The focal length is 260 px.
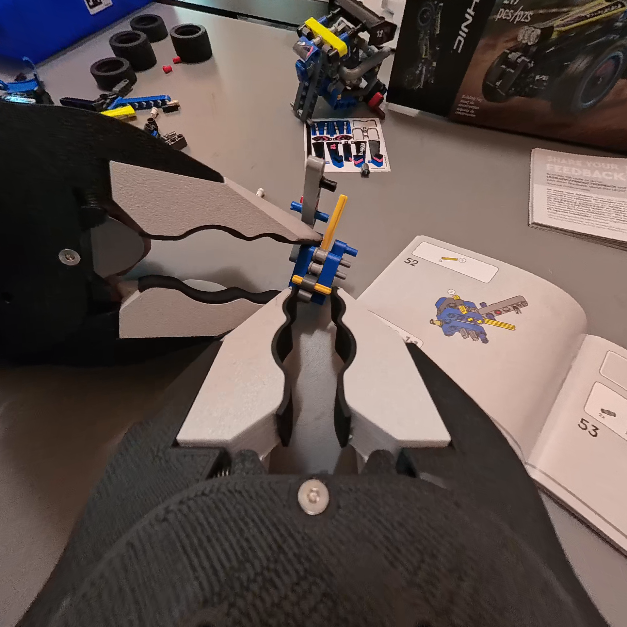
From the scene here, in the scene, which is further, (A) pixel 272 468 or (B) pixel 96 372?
(B) pixel 96 372

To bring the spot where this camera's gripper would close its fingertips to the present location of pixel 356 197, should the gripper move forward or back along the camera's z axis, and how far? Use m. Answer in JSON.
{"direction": "forward", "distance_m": 0.076}

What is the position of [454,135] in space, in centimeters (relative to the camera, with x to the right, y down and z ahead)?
(14.3, -18.1, 26.7)

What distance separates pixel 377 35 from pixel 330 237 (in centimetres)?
20.4

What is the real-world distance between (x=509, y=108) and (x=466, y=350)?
0.256 meters

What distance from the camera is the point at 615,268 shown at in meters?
0.196

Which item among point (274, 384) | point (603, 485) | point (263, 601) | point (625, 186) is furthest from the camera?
point (625, 186)

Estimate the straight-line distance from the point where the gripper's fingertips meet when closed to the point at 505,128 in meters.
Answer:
0.280

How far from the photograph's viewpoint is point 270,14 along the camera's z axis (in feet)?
1.279

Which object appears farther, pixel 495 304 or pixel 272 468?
pixel 495 304

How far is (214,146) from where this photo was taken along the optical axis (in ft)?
0.844

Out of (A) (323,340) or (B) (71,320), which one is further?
(A) (323,340)

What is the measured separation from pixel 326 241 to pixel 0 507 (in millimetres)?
218

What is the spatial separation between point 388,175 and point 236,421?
0.815 ft

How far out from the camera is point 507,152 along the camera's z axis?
0.834ft

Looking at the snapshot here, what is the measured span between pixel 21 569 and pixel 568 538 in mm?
259

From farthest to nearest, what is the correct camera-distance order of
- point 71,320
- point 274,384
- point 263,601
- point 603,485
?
point 603,485
point 71,320
point 274,384
point 263,601

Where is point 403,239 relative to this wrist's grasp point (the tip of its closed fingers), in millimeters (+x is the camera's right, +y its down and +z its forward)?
(72, -44, 56)

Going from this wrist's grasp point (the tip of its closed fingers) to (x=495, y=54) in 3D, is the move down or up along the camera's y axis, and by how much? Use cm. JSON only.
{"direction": "up", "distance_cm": 20.5}

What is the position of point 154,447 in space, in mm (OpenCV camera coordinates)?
(-37, 31, 61)

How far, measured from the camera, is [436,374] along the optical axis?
0.081 meters

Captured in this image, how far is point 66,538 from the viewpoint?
0.127 m

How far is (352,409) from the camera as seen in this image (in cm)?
7.0

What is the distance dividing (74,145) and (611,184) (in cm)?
36.7

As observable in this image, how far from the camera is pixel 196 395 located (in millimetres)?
74

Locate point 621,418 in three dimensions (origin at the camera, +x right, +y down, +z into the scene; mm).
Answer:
(172, 59, 147)

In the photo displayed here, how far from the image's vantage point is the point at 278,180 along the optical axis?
0.779 feet
